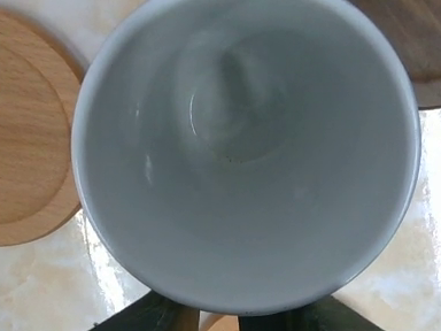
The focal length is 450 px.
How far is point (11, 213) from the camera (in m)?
0.176
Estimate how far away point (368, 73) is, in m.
0.090
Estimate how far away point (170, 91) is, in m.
0.127
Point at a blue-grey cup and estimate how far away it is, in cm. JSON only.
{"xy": [249, 143], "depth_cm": 15.3}
